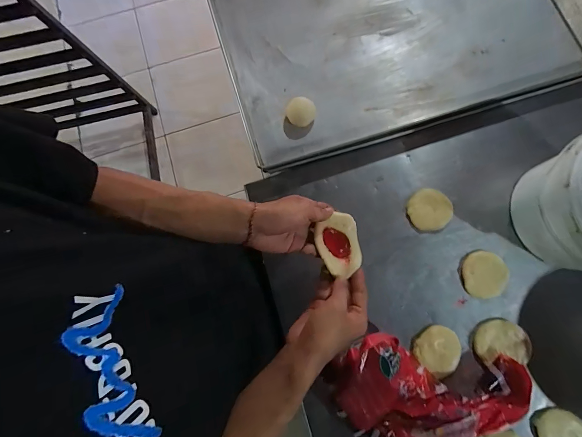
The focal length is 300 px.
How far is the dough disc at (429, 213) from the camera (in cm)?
54.9
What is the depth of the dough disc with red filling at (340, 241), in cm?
43.9
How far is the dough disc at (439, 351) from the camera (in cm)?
50.3
